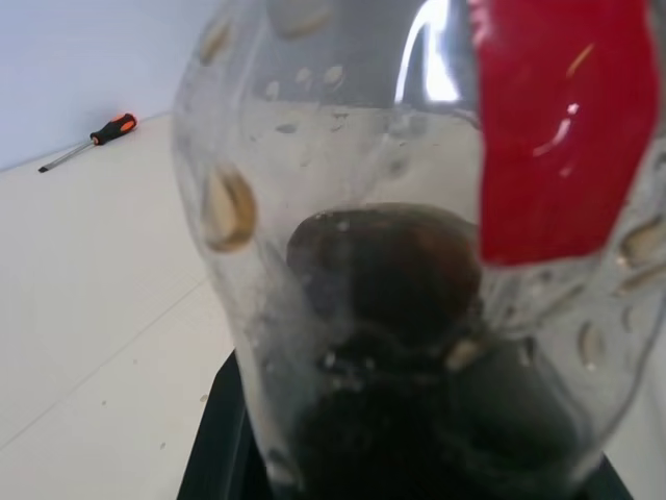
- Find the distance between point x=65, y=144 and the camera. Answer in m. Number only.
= 0.563
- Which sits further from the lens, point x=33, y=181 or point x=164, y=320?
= point x=33, y=181
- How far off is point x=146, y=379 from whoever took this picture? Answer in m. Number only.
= 0.242
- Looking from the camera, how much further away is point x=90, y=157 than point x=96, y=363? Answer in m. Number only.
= 0.292
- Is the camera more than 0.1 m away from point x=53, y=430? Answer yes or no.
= Yes
